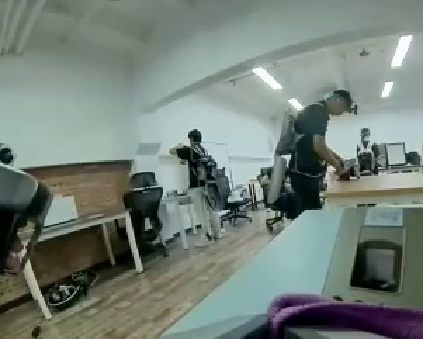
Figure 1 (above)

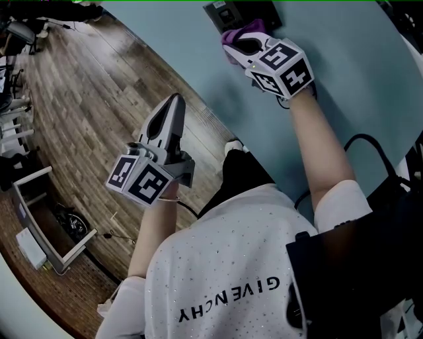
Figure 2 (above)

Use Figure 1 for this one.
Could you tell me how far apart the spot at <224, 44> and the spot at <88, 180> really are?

approx. 246 cm

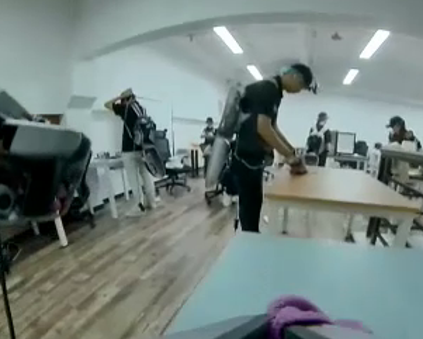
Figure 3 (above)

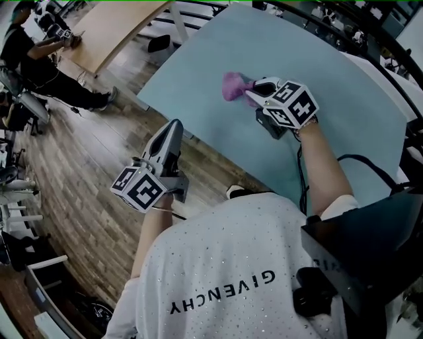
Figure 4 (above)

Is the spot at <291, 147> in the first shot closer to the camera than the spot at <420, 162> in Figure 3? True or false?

false

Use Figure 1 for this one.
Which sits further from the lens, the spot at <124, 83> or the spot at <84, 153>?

the spot at <124, 83>

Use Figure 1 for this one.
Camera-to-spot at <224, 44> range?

approx. 244 cm

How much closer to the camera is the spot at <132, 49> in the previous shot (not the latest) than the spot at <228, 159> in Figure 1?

157 cm

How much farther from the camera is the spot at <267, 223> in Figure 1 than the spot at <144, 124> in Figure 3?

74 cm

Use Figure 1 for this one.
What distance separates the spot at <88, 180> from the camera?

approx. 296 cm

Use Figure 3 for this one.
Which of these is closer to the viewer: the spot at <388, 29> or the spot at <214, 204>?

the spot at <388, 29>

